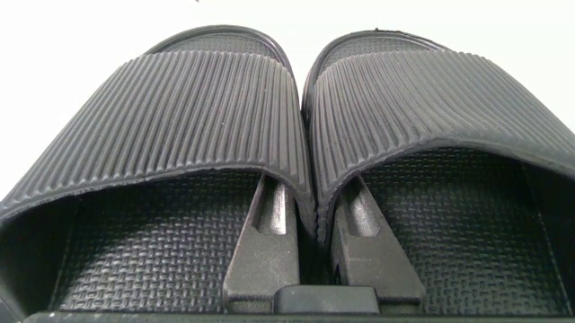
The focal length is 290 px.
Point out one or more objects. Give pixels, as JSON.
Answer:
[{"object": "ribbed straps", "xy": [198, 108]}]

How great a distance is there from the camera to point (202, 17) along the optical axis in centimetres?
35.8
